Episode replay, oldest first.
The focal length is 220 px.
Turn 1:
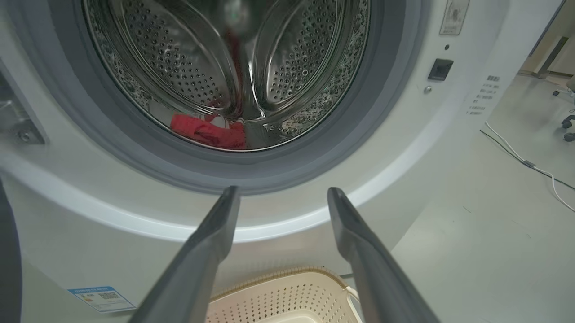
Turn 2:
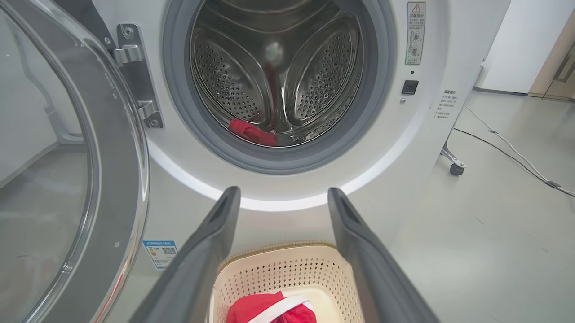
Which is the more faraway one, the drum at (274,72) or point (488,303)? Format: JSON {"answer": "point (488,303)"}
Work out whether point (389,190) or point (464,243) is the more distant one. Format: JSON {"answer": "point (464,243)"}
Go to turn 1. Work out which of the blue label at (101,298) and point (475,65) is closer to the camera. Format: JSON {"answer": "point (475,65)"}
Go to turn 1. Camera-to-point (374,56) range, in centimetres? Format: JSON {"answer_cm": 21.8}
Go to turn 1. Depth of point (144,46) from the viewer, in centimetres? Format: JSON {"answer_cm": 42.9}
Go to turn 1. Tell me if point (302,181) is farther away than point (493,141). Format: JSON {"answer": false}
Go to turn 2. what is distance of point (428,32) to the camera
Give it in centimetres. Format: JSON {"answer_cm": 28.5}
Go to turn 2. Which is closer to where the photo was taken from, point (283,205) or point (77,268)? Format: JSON {"answer": "point (77,268)"}
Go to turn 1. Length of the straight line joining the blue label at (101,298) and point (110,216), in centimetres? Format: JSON {"answer_cm": 20.2}
